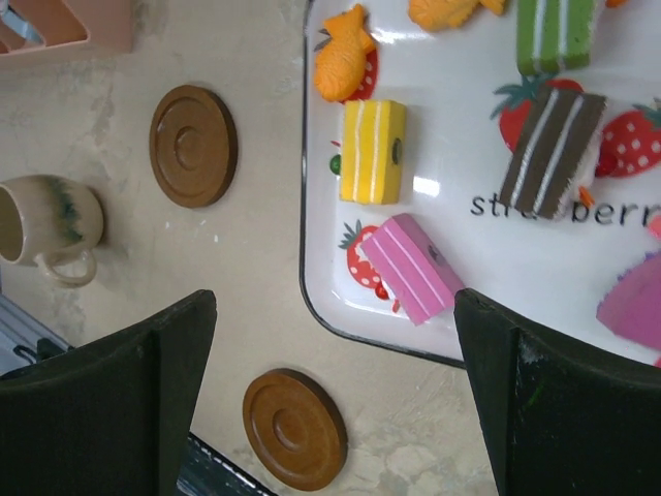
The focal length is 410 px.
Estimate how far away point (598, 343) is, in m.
0.233
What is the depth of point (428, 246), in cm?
26.0
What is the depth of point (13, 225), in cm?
46.1
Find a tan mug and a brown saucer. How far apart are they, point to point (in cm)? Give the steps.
Tan mug: at (52, 217), depth ≈ 41.7 cm
Brown saucer: at (193, 144), depth ≈ 37.2 cm
Difference in the image plane ≈ 17.6 cm
Depth difference = 41.7 - 37.2 = 4.5 cm
Straight-line distance = √(difference in the image plane² + depth difference²) = √(17.6² + 4.5²) = 18.2 cm
